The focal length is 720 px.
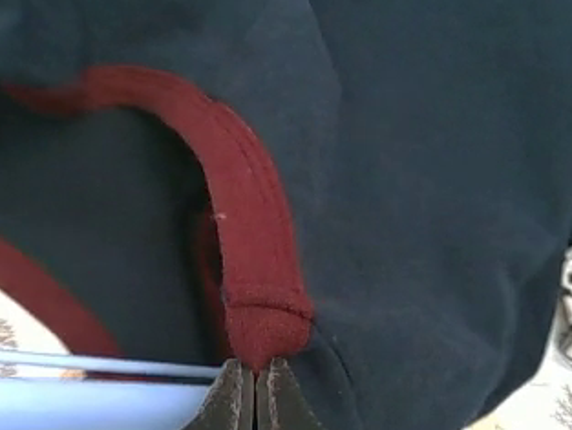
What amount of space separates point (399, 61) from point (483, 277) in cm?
9.0

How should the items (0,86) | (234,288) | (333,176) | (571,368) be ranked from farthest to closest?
(571,368), (0,86), (333,176), (234,288)

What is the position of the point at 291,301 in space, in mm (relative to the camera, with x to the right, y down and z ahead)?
(1, 18, 150)

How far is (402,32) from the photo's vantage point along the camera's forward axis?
0.29 m

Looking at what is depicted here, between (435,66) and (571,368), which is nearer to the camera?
(435,66)

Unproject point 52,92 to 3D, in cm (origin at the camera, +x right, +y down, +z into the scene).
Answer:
(-8.9, -4.6, 27.5)

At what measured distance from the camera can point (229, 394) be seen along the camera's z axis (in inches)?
4.54

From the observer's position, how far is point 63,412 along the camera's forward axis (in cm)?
12.3

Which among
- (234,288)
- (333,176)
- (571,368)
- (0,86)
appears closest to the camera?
(234,288)

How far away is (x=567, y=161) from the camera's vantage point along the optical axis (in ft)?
0.89

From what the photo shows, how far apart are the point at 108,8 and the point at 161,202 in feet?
0.24

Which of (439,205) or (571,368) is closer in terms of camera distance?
(439,205)

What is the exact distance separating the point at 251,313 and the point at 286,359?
0.039 ft

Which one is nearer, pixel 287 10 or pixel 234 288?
pixel 234 288

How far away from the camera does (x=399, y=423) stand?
215 millimetres

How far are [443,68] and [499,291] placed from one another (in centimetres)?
8.9

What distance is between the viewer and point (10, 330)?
1.102ft

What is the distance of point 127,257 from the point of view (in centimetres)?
27.8

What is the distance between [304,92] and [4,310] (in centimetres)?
18.8

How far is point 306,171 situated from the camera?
9.28 inches

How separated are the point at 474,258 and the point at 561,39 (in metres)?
0.09

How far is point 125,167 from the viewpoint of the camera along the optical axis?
28.3 centimetres

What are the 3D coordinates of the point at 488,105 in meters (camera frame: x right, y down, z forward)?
(0.077, -0.041, 0.279)
